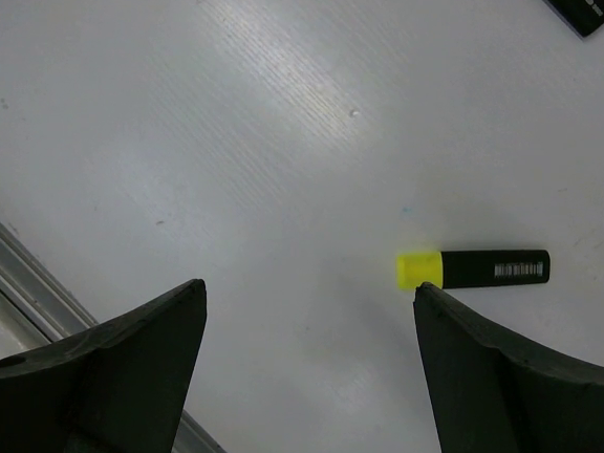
Input: Width across the marker near column 449, row 268, please. I need it in millimeters.
Output: 25 millimetres
Input: real length of the marker near column 449, row 268? I need it in millimeters.
Output: 104 millimetres
Input: If I'm looking through this camera, how far away is the marker near column 449, row 268? I need it in millimeters.
Output: 287 millimetres
